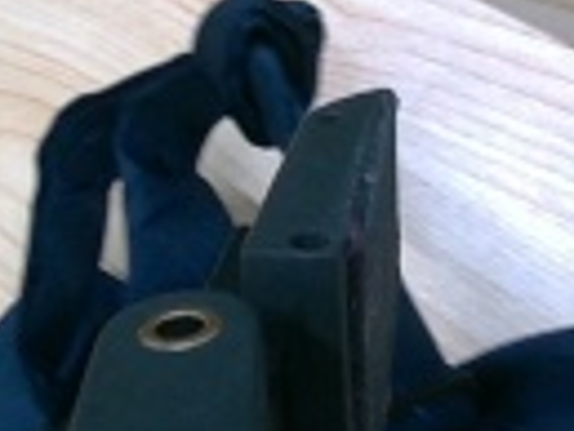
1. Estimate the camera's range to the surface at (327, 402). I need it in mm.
Looks like 79 mm.
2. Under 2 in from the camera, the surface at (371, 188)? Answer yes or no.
no
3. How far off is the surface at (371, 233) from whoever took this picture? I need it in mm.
Somewhere near 84 mm.
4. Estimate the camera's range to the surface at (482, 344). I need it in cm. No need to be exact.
Roughly 15 cm.
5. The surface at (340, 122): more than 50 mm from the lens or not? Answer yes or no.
yes
